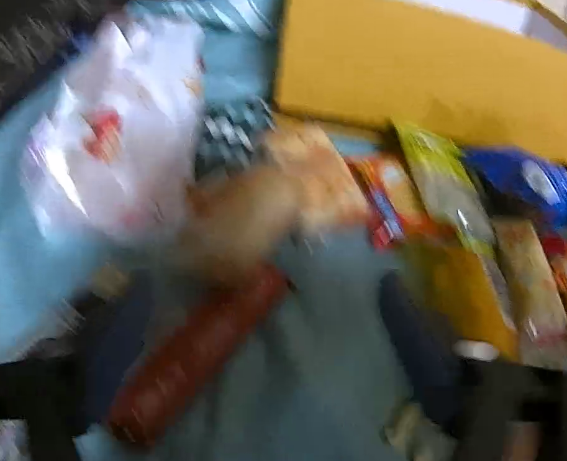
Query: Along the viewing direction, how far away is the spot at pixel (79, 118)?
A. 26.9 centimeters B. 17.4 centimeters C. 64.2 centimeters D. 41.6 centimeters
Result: B.
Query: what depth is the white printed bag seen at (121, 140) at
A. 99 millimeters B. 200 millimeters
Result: B.
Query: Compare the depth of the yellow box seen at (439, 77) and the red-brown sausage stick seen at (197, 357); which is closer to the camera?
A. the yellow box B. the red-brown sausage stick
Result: B.
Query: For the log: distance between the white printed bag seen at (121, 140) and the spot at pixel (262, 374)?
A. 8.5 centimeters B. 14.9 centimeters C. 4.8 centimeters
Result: B.
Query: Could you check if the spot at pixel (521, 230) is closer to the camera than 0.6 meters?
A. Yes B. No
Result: A.
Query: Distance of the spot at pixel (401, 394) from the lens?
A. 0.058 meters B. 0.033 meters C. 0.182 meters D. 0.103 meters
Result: C.
